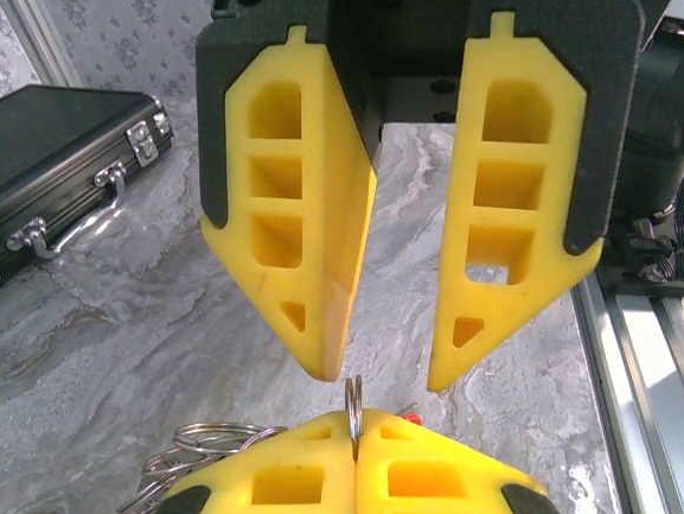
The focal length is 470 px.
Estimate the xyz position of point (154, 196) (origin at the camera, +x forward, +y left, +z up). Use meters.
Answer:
(0.467, 0.188, 0.060)

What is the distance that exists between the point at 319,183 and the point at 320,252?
1.3 cm

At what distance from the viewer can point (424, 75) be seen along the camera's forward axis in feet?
0.390

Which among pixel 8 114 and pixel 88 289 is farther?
pixel 8 114

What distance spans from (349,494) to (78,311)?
35.6cm

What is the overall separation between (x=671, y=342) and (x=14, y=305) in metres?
0.474

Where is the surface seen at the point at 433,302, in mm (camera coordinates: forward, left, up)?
(331, -65, -32)

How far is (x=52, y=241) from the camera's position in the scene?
40.4cm

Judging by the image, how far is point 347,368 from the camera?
29.5cm

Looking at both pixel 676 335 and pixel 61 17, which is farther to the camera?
pixel 61 17

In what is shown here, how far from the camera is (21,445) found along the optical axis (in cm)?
27.5

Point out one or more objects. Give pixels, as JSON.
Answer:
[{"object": "keyring", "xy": [353, 395]}]

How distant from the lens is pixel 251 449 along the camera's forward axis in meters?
0.074

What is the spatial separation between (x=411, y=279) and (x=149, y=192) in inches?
11.32

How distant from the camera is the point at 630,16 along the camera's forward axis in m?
0.070

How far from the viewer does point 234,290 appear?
14.06 inches

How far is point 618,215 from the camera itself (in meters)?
0.361

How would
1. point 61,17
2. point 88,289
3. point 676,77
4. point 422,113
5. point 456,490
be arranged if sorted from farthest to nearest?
point 61,17
point 88,289
point 676,77
point 422,113
point 456,490
